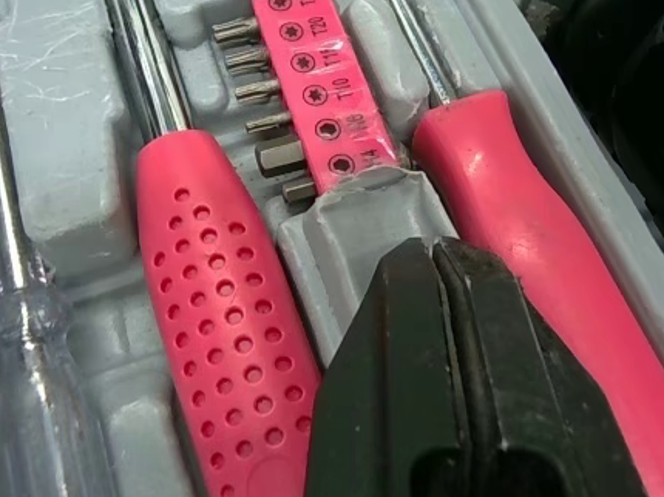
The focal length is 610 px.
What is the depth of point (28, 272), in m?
0.10
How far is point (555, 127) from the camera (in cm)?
11.6
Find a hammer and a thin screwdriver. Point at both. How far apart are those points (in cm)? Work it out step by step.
Hammer: at (244, 372), depth ≈ 9.3 cm
Thin screwdriver: at (508, 212), depth ≈ 10.5 cm
Gap across the image ≈ 4.9 cm
Depth gap = 10.5 - 9.3 = 1.2 cm
Total distance = √(gap across the image² + depth gap²) = √(4.9² + 1.2²) = 5.0 cm
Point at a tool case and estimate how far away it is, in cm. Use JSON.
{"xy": [73, 133], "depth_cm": 10.3}
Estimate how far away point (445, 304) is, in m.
0.08
